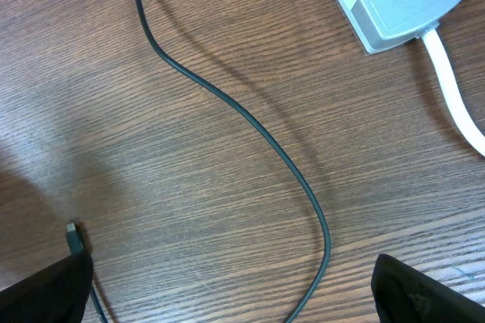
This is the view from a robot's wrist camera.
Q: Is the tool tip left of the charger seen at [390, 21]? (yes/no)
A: yes
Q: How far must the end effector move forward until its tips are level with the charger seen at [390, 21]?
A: Around 113 millimeters to go.
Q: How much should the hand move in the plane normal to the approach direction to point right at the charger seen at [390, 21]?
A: Shift 90 millimeters to the right and 75 millimeters up.
